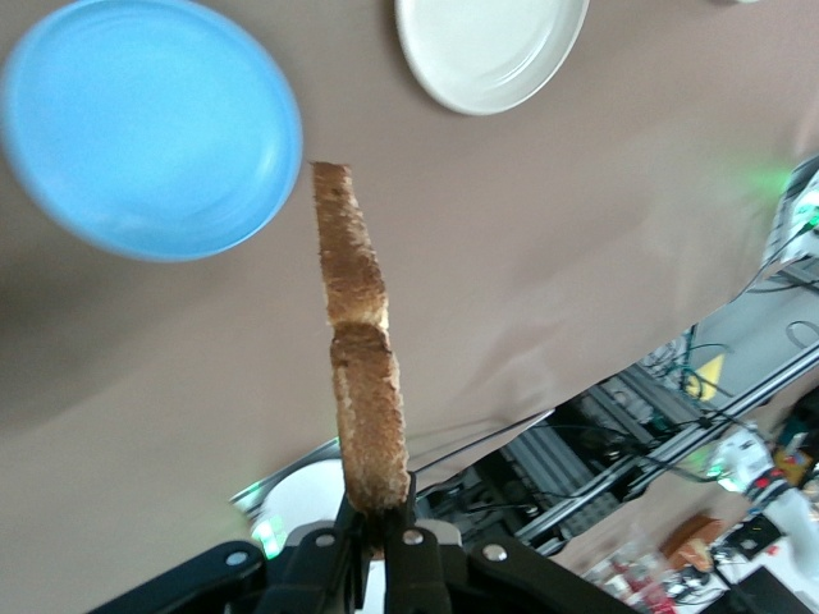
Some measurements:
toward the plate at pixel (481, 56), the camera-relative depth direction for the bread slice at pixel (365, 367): farther
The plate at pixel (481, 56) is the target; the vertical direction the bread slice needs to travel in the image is up.
